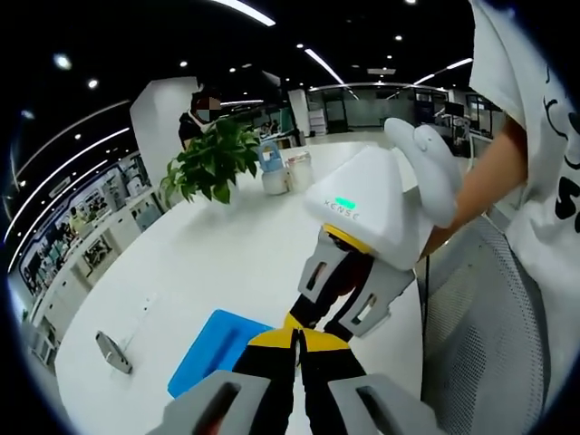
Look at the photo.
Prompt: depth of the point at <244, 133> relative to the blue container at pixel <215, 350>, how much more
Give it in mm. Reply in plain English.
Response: 328 millimetres.

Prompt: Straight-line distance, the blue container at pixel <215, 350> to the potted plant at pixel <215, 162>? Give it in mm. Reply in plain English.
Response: roughly 505 millimetres

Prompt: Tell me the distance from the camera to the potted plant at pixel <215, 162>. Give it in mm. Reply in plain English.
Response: Roughly 517 millimetres from the viewpoint.

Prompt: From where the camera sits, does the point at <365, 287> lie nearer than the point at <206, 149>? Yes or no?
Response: yes

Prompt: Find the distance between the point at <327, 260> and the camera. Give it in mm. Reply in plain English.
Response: It's 155 millimetres away.

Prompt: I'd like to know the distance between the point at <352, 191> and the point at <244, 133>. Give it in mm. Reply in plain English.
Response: It comes to 628 millimetres.

